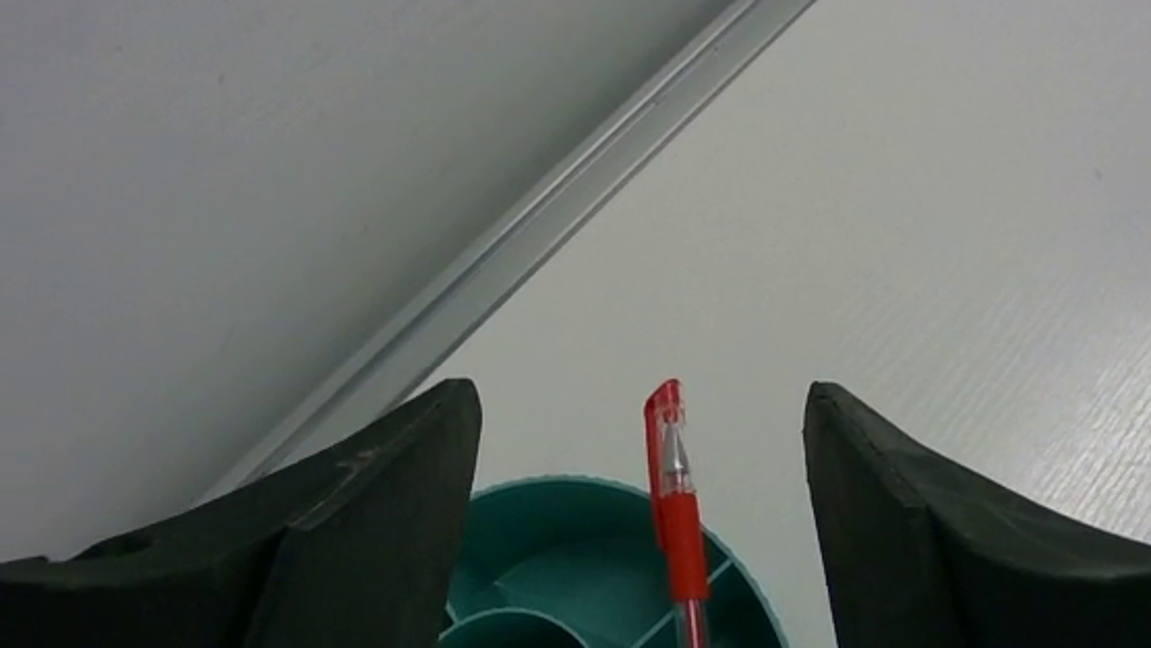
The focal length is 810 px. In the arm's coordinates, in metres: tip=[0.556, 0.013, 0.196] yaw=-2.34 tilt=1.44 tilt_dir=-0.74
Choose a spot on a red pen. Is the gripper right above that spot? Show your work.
Red pen: pixel (673, 497)
Going straight down, the gripper lands at: (724, 543)
Error right in the picture ≈ -0.012 m
Error up in the picture ≈ 0.011 m
Picture right, in the arm's axes = (cos(yaw), sin(yaw)) = (cos(-2.34), sin(-2.34)) = (-0.696, -0.718)
Picture up, in the arm's axes = (-sin(yaw), cos(yaw)) = (0.718, -0.696)
Move = error right × picture right + error up × picture up = -0.012 × (-0.696, -0.718) + 0.011 × (0.718, -0.696) = (0.016, 0.001) m
New position = tip + move = (0.556, 0.013) + (0.016, 0.001) = (0.572, 0.014) m
Distance to move = √(0.016² + 0.001²) = 0.016 m
Lined up (within 0.02 m)? 0.016 < 0.02, so yes
